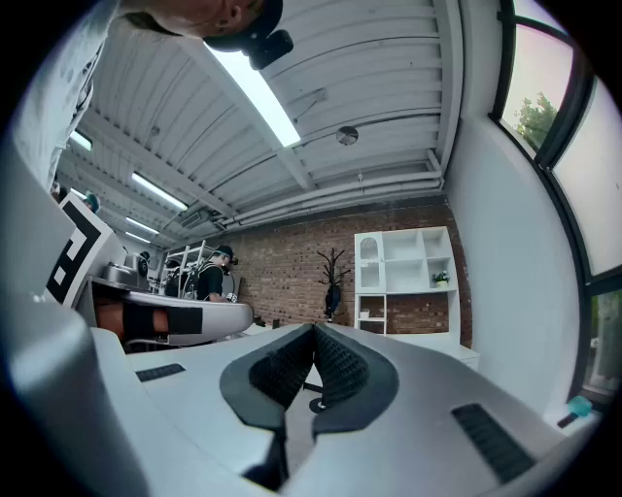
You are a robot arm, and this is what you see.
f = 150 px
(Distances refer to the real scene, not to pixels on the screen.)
From point column 422, row 297 to point column 297, row 190 it is 238 cm.
The camera depth at point column 247, row 191 is 251 cm.
Of the two, point column 297, row 190 and point column 395, row 313, the one nearest the camera is point column 395, row 313.
Point column 359, row 238 appears at a camera distance of 161 cm.
Measured in 3D, the distance from point column 273, row 185 to point column 247, row 191 is 57 cm.
By my estimate, point column 273, row 185 is 236 cm from the camera.
